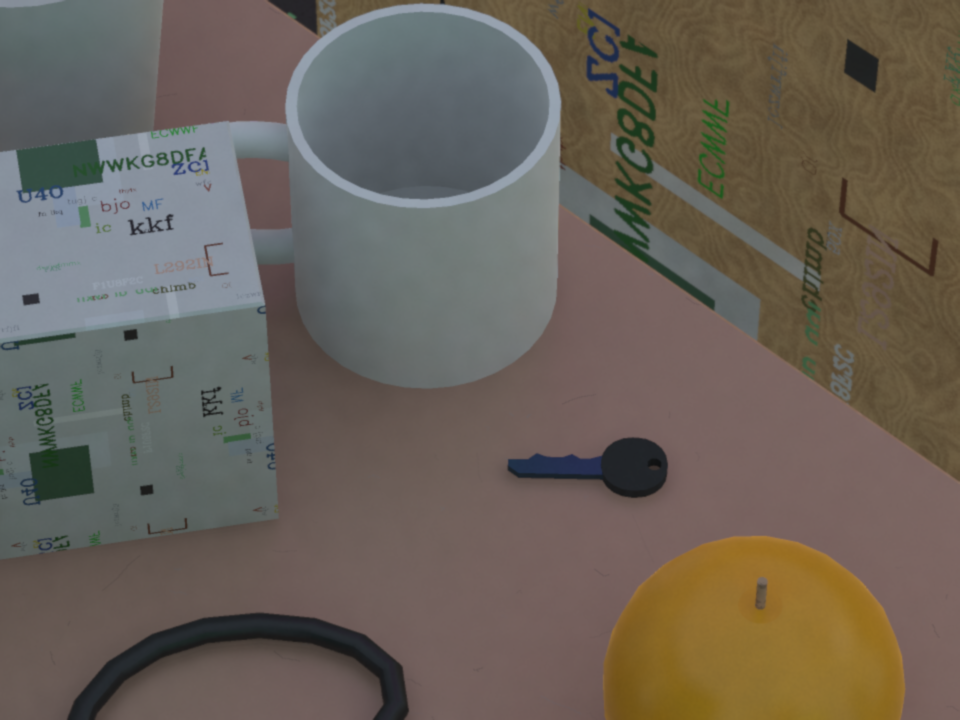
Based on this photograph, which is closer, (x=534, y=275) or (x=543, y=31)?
(x=534, y=275)

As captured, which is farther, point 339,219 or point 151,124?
point 151,124

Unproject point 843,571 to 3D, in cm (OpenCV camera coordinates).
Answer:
(9.1, 5.3, 105.9)

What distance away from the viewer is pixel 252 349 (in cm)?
108.4

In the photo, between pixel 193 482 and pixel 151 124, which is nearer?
pixel 193 482

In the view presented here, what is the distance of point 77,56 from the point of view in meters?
1.138

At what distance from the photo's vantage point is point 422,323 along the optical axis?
3.769 ft

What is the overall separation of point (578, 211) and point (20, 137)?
2.378 feet

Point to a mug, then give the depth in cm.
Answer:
(418, 139), 119.6 cm

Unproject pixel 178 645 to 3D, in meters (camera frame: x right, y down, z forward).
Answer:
(-0.079, 0.075, 1.111)

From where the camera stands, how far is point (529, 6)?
1.798 meters

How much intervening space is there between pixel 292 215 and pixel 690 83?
1.991 feet

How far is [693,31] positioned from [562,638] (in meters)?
0.640

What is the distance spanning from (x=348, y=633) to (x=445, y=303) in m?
0.096

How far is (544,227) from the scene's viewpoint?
1.148m

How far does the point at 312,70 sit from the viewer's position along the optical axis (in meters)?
1.147

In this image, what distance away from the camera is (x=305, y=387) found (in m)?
1.171

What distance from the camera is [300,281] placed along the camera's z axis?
1172 mm
